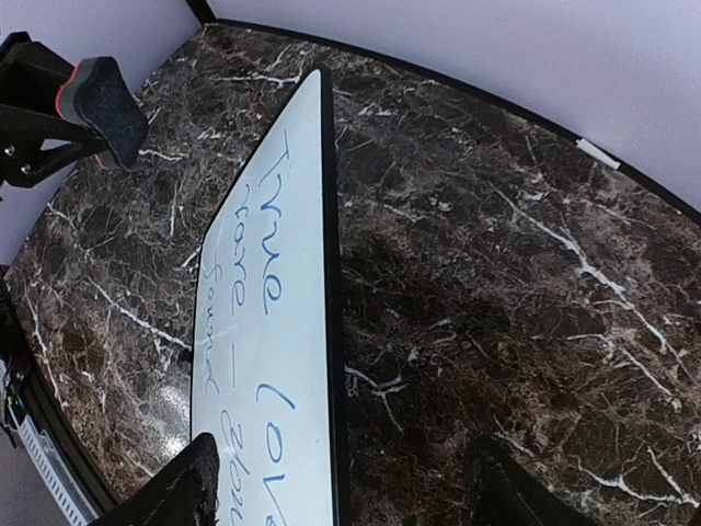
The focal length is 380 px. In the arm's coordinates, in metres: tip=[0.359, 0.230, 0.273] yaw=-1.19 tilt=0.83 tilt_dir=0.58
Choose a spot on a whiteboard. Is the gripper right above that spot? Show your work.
Whiteboard: at (266, 366)
Going straight down, the gripper lands at: (403, 413)
Gap right in the picture ≈ -0.058 m
Gap up in the picture ≈ 0.033 m
Picture right, in the arm's axes = (cos(yaw), sin(yaw)) = (cos(-1.19), sin(-1.19)) = (0.372, -0.928)
Picture up, in the arm's axes = (-sin(yaw), cos(yaw)) = (0.928, 0.372)
Move = gap right × picture right + gap up × picture up = -0.058 × (0.372, -0.928) + 0.033 × (0.928, 0.372) = (0.009, 0.066) m
New position = tip + move = (0.359, 0.230) + (0.009, 0.066) = (0.368, 0.296) m
Distance to move = √(0.009² + 0.066²) = 0.067 m
Lined up (within 0.02 m)? 0.067 ≥ 0.02, so no
